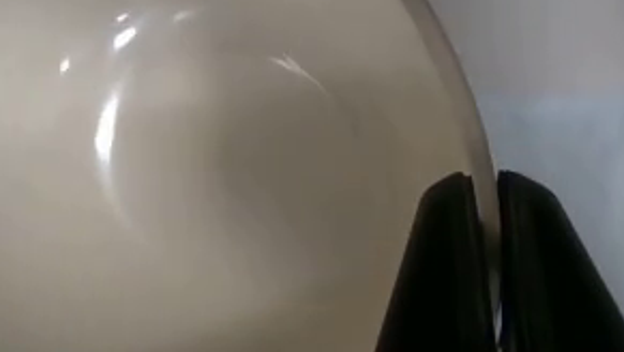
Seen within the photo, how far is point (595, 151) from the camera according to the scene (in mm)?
608

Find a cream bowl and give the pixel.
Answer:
(119, 196)

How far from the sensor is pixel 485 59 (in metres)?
0.525

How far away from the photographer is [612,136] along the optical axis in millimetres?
603

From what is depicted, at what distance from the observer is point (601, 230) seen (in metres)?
0.606

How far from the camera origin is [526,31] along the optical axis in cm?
51.3

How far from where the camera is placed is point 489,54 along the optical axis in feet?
1.716
